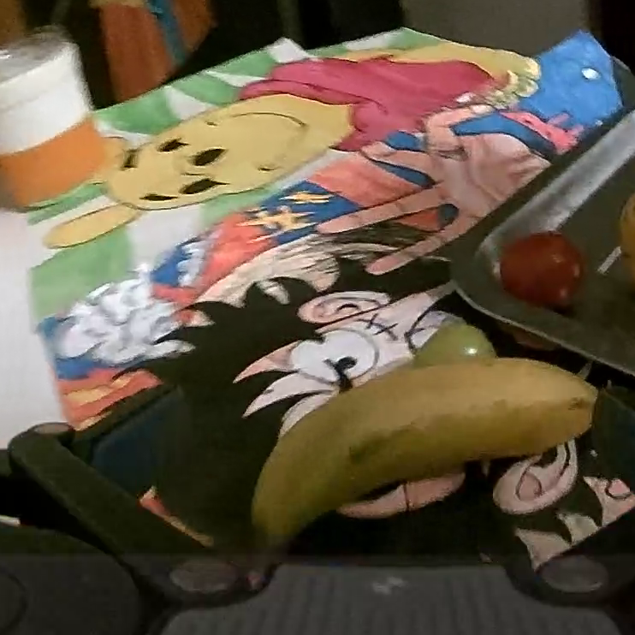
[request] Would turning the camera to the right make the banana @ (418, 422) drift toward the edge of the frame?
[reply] No
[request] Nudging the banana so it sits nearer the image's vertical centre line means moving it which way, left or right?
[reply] Left
